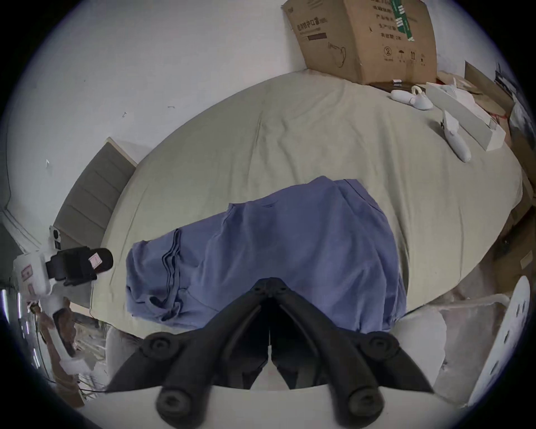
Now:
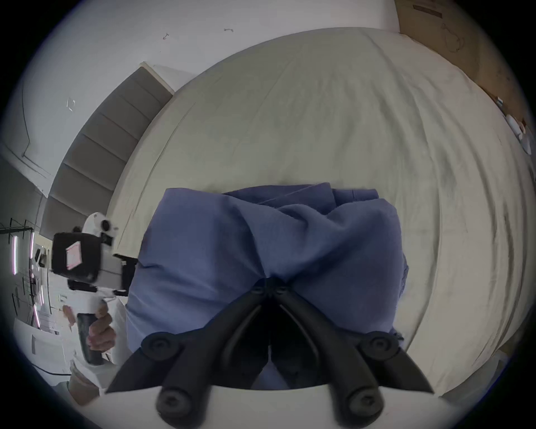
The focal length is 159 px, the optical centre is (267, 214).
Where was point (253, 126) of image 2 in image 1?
[175, 201]
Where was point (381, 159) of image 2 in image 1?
[218, 205]
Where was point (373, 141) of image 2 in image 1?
[218, 196]
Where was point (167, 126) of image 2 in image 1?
[134, 200]
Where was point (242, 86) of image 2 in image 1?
[175, 170]
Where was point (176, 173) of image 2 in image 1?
[142, 233]
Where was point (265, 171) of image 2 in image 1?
[177, 224]
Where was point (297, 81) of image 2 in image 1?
[199, 164]
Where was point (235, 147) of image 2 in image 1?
[168, 214]
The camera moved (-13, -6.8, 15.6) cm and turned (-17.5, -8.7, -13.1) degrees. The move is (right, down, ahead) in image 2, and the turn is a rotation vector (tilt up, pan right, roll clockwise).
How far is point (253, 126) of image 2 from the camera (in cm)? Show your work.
Match in image 1: (175, 201)
Lens distortion: too large to triangulate
Depth ≈ 19.2 cm
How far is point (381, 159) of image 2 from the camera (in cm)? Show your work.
Match in image 1: (218, 205)
Lens distortion: too large to triangulate
Depth ≈ 11.0 cm
